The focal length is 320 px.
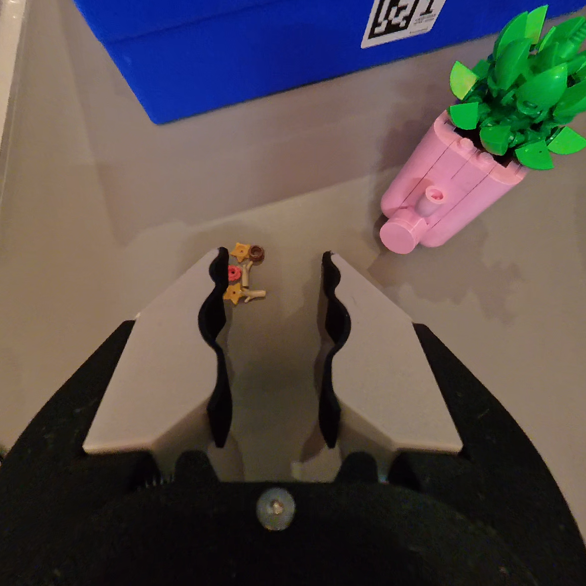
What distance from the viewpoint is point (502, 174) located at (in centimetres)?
11.0

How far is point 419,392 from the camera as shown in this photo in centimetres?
7.5

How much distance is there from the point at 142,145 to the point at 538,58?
168 millimetres

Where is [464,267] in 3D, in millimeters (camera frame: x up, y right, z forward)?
(13, 83, 161)

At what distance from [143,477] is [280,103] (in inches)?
7.22

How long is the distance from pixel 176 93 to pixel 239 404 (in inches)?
5.87

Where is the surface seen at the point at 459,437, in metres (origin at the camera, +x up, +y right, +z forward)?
(-0.029, 0.033, 0.066)

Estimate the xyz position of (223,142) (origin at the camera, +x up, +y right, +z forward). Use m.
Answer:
(0.080, -0.038, 0.170)

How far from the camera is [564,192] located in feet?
0.570

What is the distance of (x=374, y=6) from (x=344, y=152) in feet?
0.201

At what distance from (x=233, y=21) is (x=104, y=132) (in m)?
0.089

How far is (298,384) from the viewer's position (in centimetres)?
14.5

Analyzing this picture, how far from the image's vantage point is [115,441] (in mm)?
62

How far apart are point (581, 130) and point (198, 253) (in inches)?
8.59

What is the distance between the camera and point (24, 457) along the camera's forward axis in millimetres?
59

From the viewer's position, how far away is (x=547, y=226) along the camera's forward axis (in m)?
0.169

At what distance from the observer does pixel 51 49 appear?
0.176 metres

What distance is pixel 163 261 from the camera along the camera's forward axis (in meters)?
0.153
